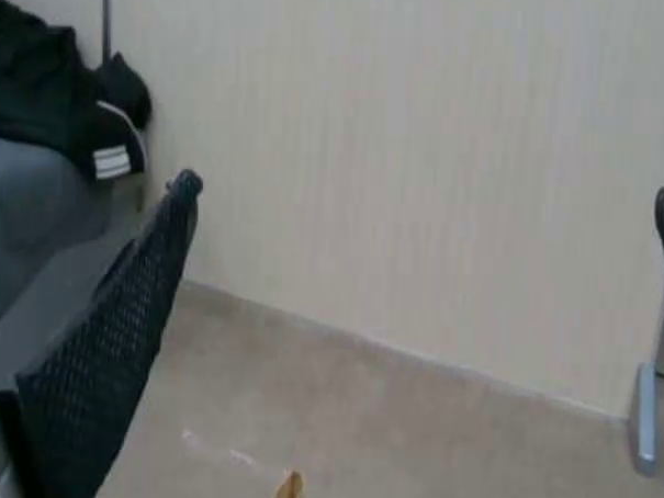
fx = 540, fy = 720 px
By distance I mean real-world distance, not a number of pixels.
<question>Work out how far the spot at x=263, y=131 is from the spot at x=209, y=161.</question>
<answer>0.15 metres</answer>
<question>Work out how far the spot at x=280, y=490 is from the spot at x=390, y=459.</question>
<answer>0.25 metres</answer>
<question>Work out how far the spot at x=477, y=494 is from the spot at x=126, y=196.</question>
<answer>0.88 metres</answer>
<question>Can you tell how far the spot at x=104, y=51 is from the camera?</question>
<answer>1.31 metres</answer>
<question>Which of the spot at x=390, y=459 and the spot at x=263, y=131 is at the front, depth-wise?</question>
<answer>the spot at x=390, y=459</answer>
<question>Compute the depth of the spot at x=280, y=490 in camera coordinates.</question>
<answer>0.76 metres</answer>
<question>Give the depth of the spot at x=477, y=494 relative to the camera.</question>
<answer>0.89 metres</answer>
